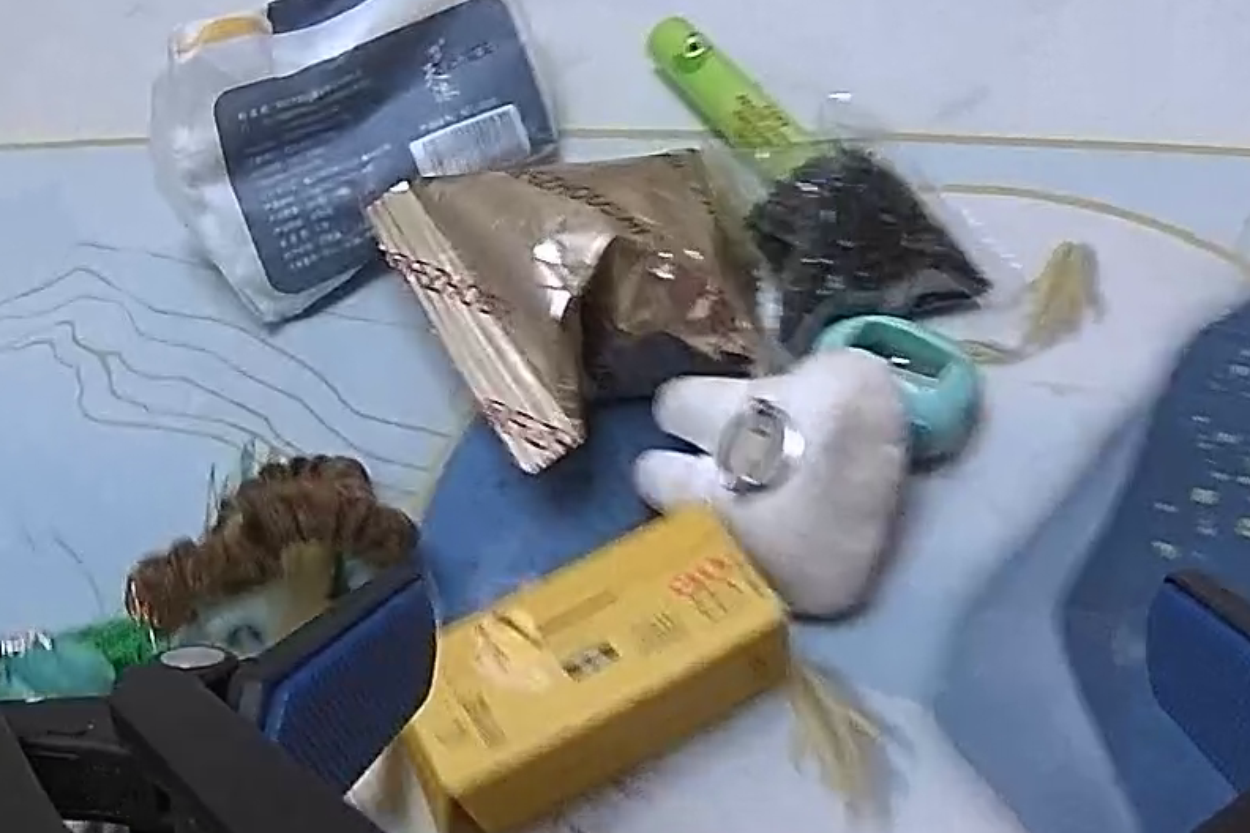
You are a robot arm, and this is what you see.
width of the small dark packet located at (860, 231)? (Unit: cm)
~4.7 cm
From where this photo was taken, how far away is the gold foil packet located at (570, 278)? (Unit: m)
~0.249 m
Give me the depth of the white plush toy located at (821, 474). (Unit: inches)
~9.1 in
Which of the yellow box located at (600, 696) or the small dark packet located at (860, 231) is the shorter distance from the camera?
the yellow box
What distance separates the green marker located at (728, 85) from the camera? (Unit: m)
~0.332 m
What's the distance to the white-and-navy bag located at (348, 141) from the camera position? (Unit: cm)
~30.5 cm
